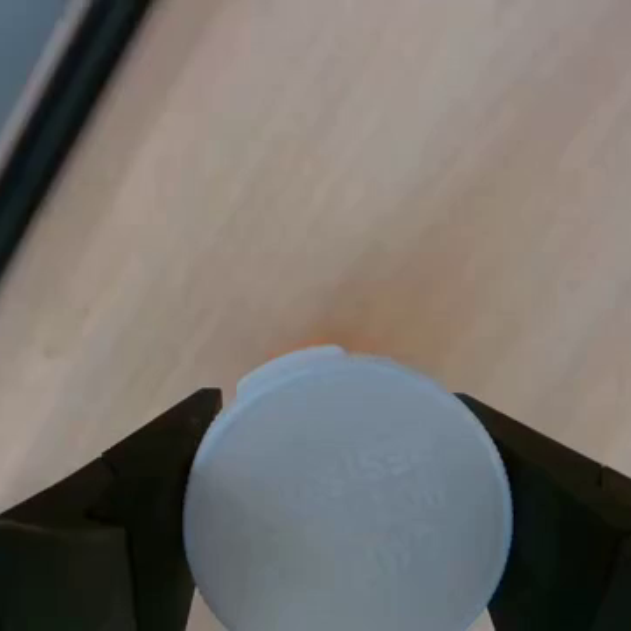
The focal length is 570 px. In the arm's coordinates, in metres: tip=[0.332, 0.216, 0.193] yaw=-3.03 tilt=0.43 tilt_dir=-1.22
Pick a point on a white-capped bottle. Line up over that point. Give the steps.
White-capped bottle: at (351, 495)
Going straight down, the gripper lands at: (336, 421)
Error right in the image ≈ 0.002 m
Error up in the image ≈ -0.006 m
Image right, in the arm's axes = (cos(yaw), sin(yaw)) = (cos(-3.03), sin(-3.03)) = (-0.994, -0.111)
Image up, in the arm's axes = (-sin(yaw), cos(yaw)) = (0.111, -0.994)
Move = error right × image right + error up × image up = 0.002 × (-0.994, -0.111) + (-0.006) × (0.111, -0.994) = (-0.003, 0.006) m
New position = tip + move = (0.332, 0.216) + (-0.003, 0.006) = (0.329, 0.222) m
Length of the move = √((-0.003)² + 0.006²) = 0.007 m
Lined up before the move (within 0.02 m)? 0.007 < 0.02, so yes
